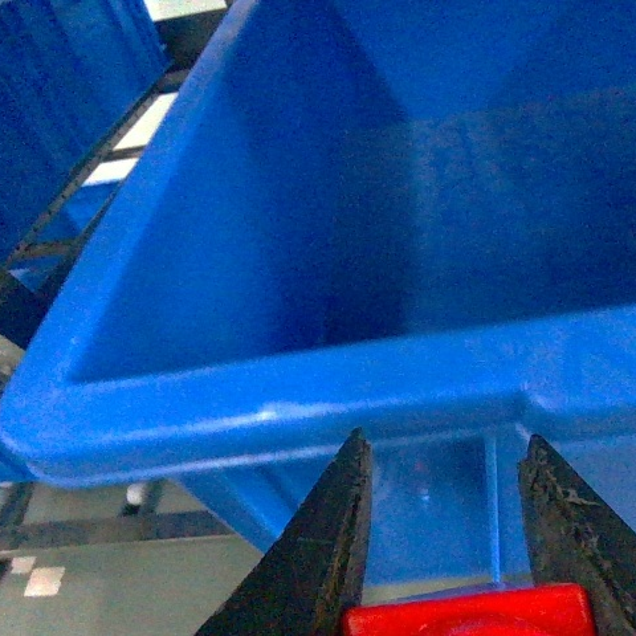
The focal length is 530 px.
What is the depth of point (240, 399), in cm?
11.3
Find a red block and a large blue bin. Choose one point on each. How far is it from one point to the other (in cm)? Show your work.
Red block: pixel (467, 611), depth: about 6.7 cm
Large blue bin: pixel (361, 384), depth: about 11.1 cm
Offset across the image: about 2.9 cm
Depth offset = 11.1 - 6.7 = 4.4 cm
Total distance = sqrt(offset across the image^2 + depth offset^2) = sqrt(2.9^2 + 4.4^2) = 5.3 cm
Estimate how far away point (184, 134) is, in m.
0.203
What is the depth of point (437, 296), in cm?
36.9
